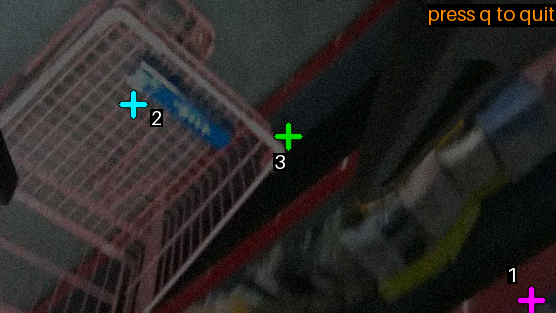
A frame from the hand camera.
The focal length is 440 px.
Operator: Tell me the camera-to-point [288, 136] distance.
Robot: About 1.339 m.
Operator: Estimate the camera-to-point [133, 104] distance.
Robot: About 1.277 m.
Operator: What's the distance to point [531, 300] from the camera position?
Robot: About 0.627 m.
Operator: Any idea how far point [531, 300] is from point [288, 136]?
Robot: About 0.817 m.
